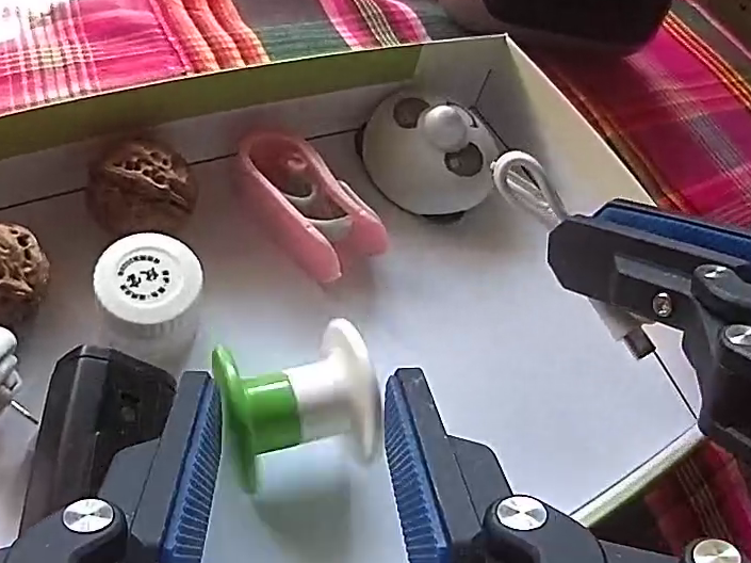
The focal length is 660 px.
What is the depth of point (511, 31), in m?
0.266
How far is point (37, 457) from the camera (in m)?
0.121
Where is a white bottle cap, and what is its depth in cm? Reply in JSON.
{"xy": [146, 284], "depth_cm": 15.2}
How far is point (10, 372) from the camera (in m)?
0.134
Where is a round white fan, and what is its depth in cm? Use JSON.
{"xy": [425, 165], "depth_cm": 19.5}
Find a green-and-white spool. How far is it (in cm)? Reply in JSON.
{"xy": [294, 403], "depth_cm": 13.2}
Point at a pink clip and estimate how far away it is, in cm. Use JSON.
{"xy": [309, 219], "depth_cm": 18.2}
